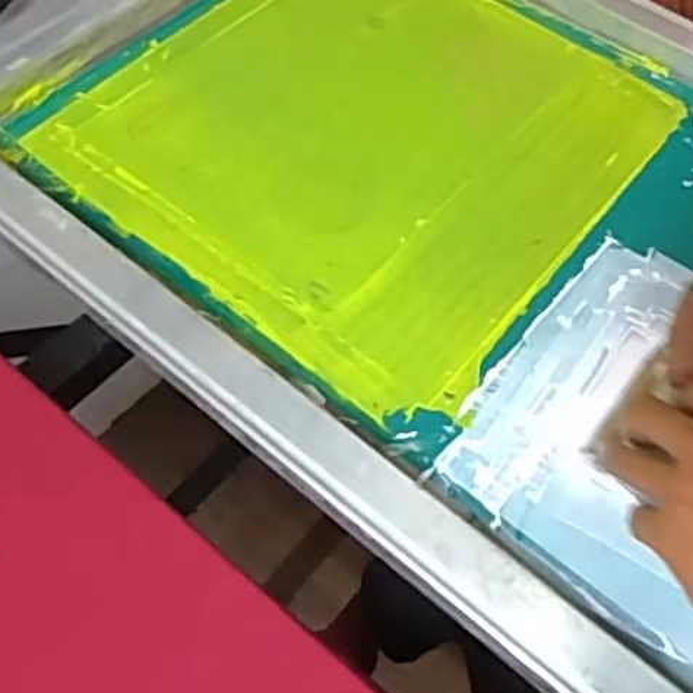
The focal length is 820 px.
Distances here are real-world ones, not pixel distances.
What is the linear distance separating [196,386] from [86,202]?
17.3 centimetres

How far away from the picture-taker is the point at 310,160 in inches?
22.87

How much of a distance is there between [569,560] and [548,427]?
0.07m

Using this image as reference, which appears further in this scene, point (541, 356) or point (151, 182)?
point (151, 182)

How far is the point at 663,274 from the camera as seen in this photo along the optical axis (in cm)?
51.7

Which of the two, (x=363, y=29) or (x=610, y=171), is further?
(x=363, y=29)

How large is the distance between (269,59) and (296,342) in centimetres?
25.1

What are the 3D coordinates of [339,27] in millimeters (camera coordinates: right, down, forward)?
(-4, -256, 636)

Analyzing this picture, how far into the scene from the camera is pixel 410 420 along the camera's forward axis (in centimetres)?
47.5

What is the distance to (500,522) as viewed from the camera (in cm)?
44.4

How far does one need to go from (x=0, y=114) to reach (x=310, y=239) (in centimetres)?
24.1

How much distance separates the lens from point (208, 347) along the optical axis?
47.5cm

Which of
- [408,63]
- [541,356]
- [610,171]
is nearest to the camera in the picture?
[541,356]

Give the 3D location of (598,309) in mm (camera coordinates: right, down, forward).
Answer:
(161, -25, 506)

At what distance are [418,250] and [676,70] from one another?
0.27 m

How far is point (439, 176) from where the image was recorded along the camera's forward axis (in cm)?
56.9

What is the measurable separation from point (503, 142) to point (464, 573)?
31.6 centimetres

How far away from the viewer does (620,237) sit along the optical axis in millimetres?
532

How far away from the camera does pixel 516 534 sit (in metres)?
0.44

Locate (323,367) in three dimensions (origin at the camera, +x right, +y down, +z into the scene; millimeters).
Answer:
(-11, 10, 492)

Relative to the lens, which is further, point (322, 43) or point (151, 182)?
point (322, 43)

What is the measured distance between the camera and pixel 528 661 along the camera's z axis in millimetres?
388

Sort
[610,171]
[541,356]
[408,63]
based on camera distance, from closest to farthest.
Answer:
1. [541,356]
2. [610,171]
3. [408,63]
